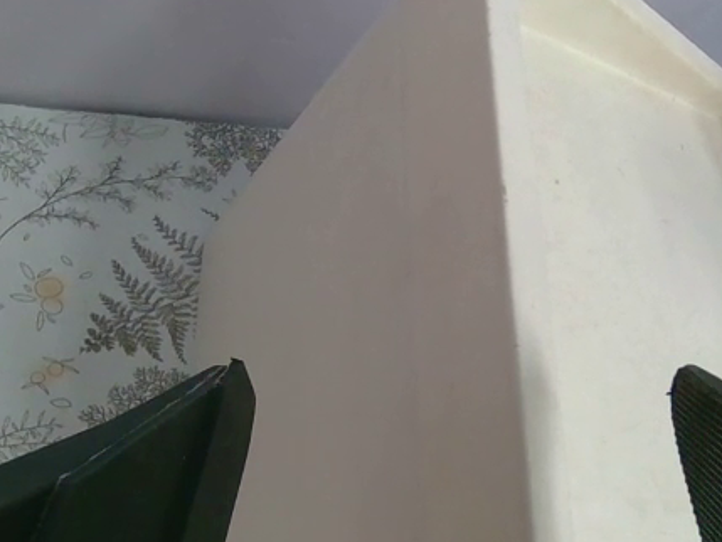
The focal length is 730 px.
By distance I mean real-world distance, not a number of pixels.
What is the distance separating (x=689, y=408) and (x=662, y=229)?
160 millimetres

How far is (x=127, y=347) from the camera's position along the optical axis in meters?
0.41

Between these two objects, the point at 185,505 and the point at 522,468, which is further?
the point at 522,468

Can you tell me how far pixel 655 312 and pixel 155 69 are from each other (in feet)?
1.01

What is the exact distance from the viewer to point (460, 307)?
0.19m

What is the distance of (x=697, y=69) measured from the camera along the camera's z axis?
30.0 cm

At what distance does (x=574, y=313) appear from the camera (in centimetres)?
23.2

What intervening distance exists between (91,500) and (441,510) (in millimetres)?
110

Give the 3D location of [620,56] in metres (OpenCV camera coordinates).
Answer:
(0.108, -0.089, 0.288)

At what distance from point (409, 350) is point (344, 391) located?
41 mm

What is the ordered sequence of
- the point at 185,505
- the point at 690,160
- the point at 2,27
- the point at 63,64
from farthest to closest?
1. the point at 63,64
2. the point at 2,27
3. the point at 690,160
4. the point at 185,505

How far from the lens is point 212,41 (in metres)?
0.41

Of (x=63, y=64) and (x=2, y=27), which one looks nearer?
(x=2, y=27)

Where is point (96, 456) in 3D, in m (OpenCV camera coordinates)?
(-0.033, 0.024, 0.098)

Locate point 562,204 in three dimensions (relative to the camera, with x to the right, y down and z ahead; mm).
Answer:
(71, -23, 247)

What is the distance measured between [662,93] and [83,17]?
0.28 meters

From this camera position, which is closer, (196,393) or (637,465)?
(196,393)

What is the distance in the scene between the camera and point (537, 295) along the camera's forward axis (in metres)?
0.18

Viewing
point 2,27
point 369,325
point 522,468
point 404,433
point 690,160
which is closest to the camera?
point 522,468

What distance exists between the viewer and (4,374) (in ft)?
1.24

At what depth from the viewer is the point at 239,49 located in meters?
0.42

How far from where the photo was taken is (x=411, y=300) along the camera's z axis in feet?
0.70

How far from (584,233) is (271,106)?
290 millimetres
